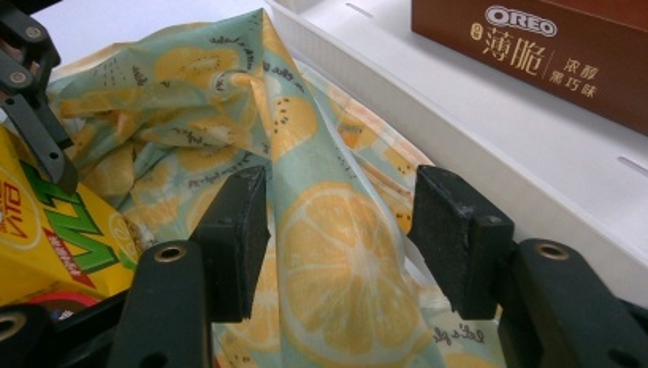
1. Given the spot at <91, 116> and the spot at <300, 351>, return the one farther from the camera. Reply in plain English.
Looks like the spot at <91, 116>.
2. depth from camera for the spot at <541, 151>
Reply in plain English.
Roughly 193 millimetres.
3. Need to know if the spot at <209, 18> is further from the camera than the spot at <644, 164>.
Yes
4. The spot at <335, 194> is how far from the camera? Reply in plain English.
The depth is 104 millimetres.
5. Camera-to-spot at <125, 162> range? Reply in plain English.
The camera is 219 millimetres from the spot at <125, 162>.
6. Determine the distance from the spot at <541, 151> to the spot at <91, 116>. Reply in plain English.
Estimated: 266 millimetres.
